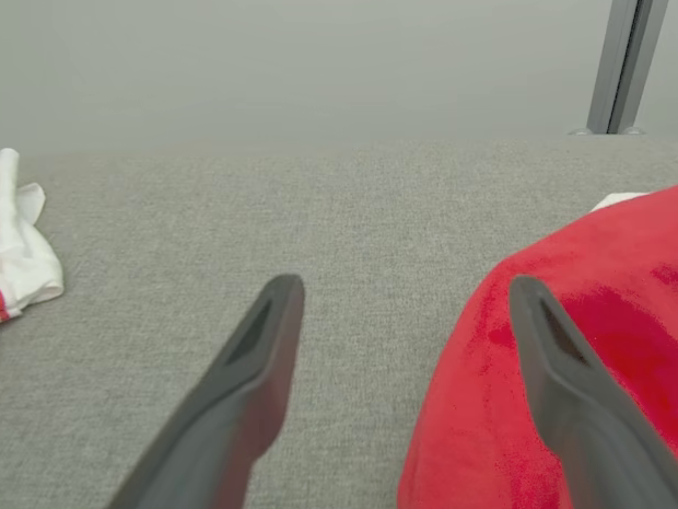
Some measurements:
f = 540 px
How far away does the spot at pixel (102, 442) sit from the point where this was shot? Along the camera's viewing axis, the spot at pixel (102, 442) is 0.190 m out.
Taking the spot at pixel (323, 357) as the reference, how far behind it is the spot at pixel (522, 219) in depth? The range offset of the spot at pixel (522, 219) beyond the spot at pixel (323, 357) is 0.061 m.
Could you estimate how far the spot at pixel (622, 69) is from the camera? The range from the camera to the spot at pixel (622, 69) is 0.605 m.
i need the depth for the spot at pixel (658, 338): The spot at pixel (658, 338) is at a depth of 0.158 m.
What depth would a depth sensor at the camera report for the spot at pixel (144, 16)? The photo places the spot at pixel (144, 16) at a depth of 0.622 m.
